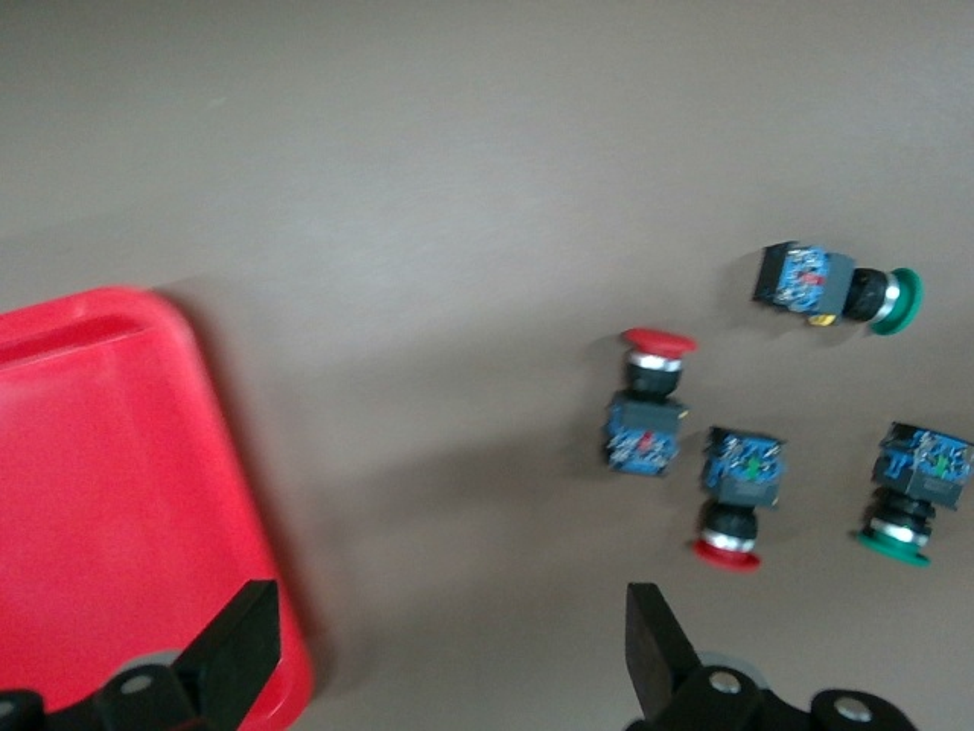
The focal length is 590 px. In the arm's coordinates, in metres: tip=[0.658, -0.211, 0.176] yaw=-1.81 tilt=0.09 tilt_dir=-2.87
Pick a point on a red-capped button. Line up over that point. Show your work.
Red-capped button: pixel (661, 343)
Spot straight below the gripper: (460, 427)
Offset right in the picture ≈ 0.108 m
Offset up in the picture ≈ 0.051 m
Picture right, in the arm's axes = (cos(yaw), sin(yaw)) = (cos(-1.81), sin(-1.81)) = (-0.237, -0.972)
Picture up, in the arm's axes = (-sin(yaw), cos(yaw)) = (0.972, -0.237)
Move = offset right × picture right + offset up × picture up = 0.108 × (-0.237, -0.972) + 0.051 × (0.972, -0.237) = (0.024, -0.117) m
New position = tip + move = (0.658, -0.211) + (0.024, -0.117) = (0.682, -0.328) m
Distance to move = √(0.024² + (-0.117)²) = 0.119 m
Lined up already (within 0.02 m)? 0.119 ≥ 0.02, so no
